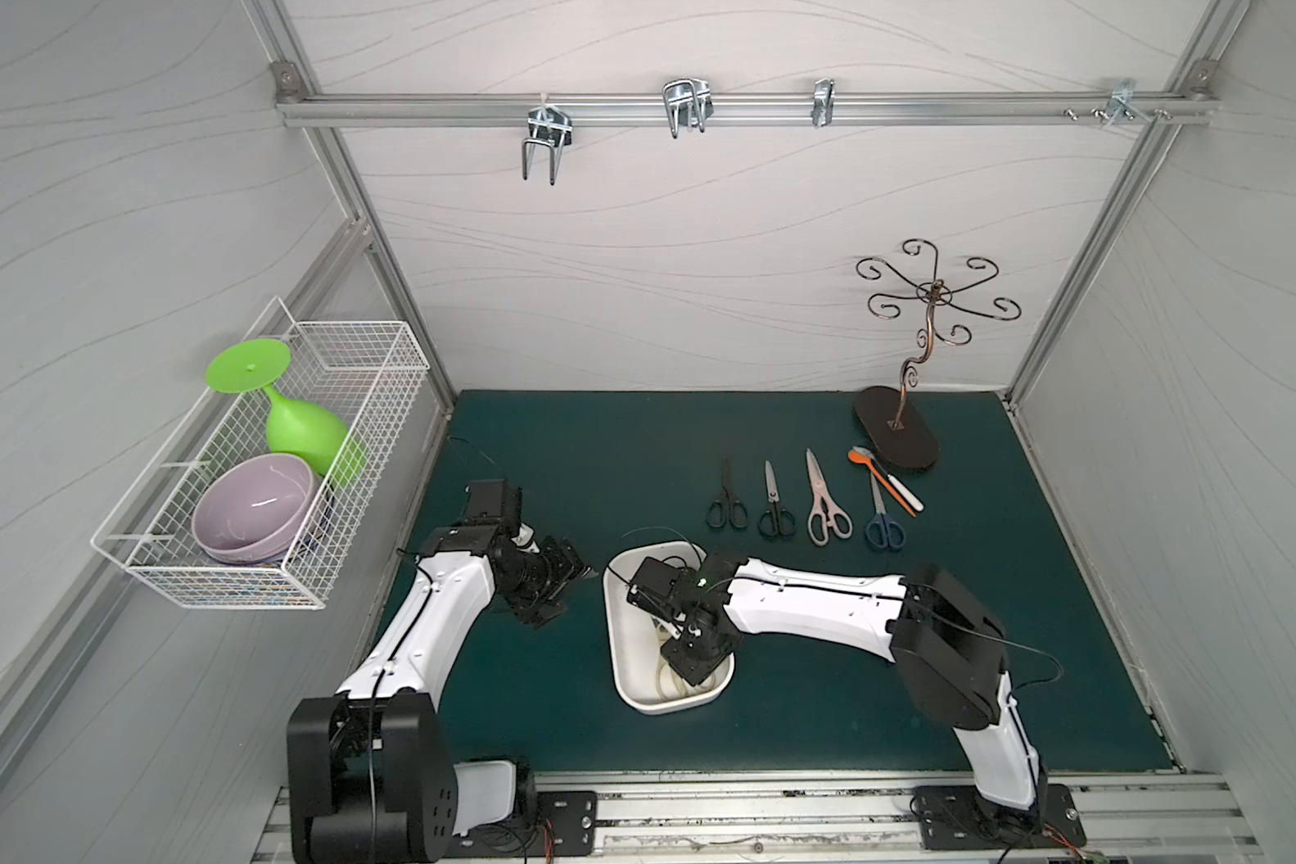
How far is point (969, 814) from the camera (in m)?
0.76
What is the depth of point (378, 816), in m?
0.42
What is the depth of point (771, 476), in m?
1.10
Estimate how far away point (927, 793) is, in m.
0.77
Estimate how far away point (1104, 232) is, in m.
0.97
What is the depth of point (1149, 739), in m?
0.84
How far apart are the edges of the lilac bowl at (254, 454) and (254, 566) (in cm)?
12.3
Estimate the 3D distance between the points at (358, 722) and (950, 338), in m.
0.82
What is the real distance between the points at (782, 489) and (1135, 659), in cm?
61.5
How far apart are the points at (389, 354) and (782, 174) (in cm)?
61.3
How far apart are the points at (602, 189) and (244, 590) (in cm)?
71.0
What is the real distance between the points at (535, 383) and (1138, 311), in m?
1.08
